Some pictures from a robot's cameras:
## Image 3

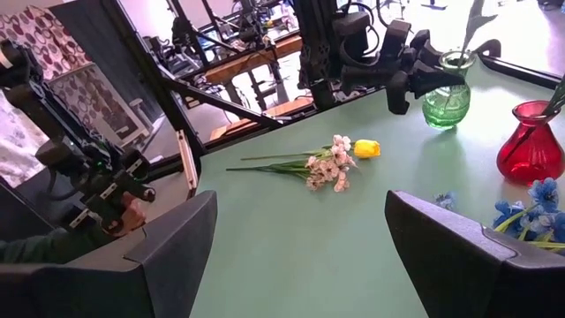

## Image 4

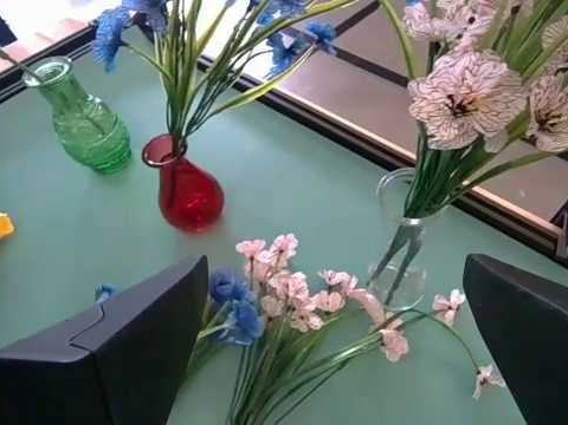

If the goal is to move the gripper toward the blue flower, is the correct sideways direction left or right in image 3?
right
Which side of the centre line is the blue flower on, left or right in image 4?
left
